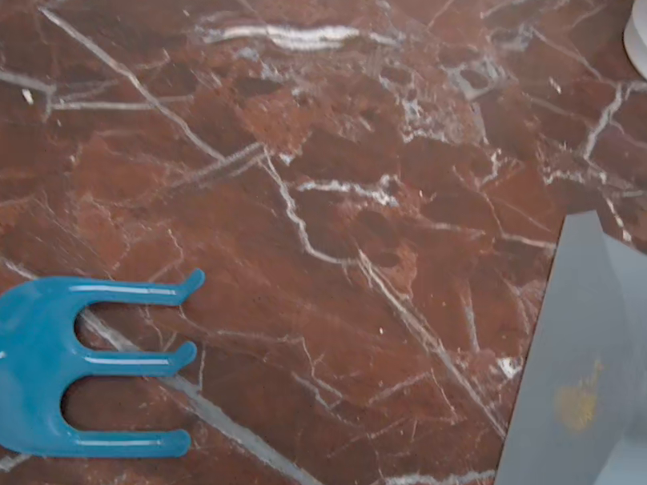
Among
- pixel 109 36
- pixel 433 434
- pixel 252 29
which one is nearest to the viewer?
pixel 433 434

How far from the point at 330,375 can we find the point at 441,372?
0.178ft

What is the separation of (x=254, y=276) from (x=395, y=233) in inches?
3.12

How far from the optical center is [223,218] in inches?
10.87

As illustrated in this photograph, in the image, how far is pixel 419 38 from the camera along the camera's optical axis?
1.216 ft

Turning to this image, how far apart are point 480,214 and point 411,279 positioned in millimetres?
61

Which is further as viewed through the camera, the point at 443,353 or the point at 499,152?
the point at 499,152

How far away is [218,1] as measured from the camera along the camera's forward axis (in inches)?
13.95

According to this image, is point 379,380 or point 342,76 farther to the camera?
point 342,76

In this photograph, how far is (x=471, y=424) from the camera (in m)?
0.24

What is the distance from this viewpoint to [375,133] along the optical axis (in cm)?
32.2

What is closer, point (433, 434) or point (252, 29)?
point (433, 434)

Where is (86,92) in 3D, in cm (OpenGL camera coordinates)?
(-12.7, 7.5, -30.1)

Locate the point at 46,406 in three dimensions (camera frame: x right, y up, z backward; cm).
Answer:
(-10.9, -6.1, -21.3)

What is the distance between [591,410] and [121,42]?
31.6cm

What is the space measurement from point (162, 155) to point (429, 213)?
0.478ft

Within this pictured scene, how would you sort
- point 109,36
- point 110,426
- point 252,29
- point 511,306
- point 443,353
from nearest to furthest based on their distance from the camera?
point 110,426 < point 443,353 < point 511,306 < point 109,36 < point 252,29

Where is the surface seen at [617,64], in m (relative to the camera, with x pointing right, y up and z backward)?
(0.213, 0.119, -0.394)

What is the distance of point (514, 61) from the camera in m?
0.38

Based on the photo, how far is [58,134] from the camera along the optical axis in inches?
11.20

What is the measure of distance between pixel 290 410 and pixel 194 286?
0.07 metres

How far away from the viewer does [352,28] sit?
36.4 cm

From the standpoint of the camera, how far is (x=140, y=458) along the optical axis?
214 mm
